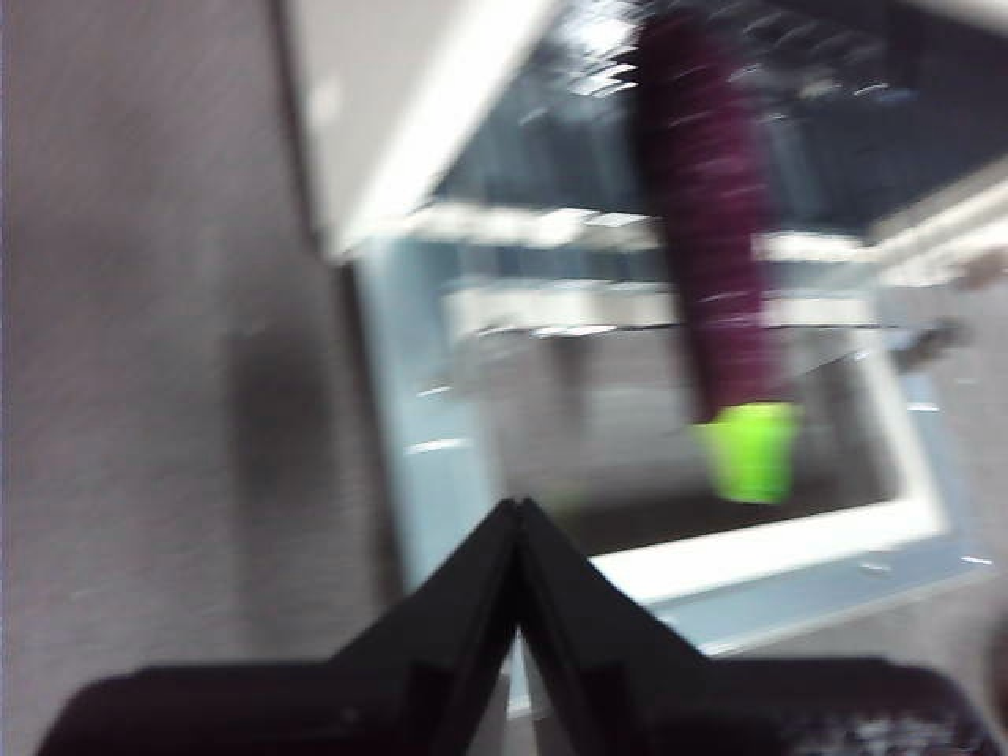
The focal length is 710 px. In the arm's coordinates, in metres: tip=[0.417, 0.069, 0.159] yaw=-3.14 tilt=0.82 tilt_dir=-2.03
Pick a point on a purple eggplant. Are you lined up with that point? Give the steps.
Purple eggplant: pixel (701, 164)
Where the gripper would land, going straight down: (336, 599)
Offset right in the picture ≈ 0.091 m
Offset up in the picture ≈ 0.140 m
Picture right, in the arm's axes = (cos(yaw), sin(yaw)) = (cos(-3.14), sin(-3.14)) = (-1.000, -0.002)
Picture up, in the arm's axes = (-sin(yaw), cos(yaw)) = (0.002, -1.000)
Move = offset right × picture right + offset up × picture up = 0.091 × (-1.000, -0.002) + 0.140 × (0.002, -1.000) = (-0.091, -0.140) m
New position = tip + move = (0.417, 0.069) + (-0.091, -0.140) = (0.326, -0.071) m
Length of the move = √((-0.091)² + (-0.140)²) = 0.167 m
Lined up (within 0.02 m)? 0.167 ≥ 0.02, so no
